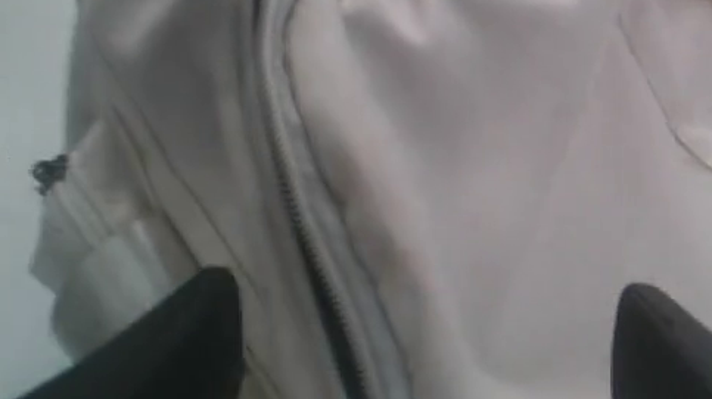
For this frame, decide whether the end effector is aligned with the zipper at (319, 287) to within 0.01 meters. Yes or no?

No.

Does the TCP fall short of the zipper at (319, 287) after 0.088 meters along its heading? Yes or no?

No.

